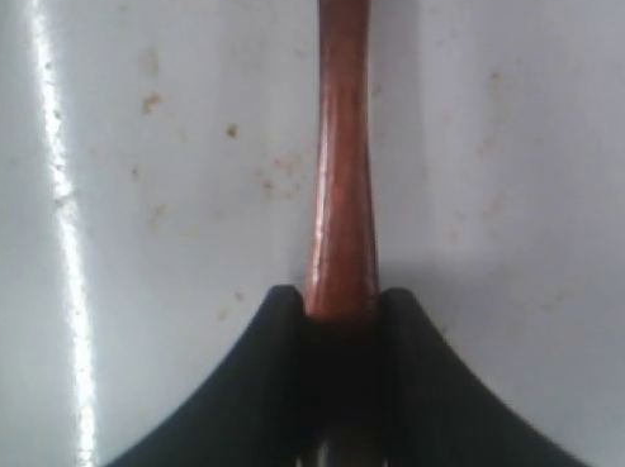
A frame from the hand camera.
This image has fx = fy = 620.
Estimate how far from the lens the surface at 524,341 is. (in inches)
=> 5.4
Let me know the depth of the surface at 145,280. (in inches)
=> 5.3
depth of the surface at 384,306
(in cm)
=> 11.2
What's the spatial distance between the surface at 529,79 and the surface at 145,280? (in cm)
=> 9.0
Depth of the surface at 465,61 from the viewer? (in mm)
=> 123
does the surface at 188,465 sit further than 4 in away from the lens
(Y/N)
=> N
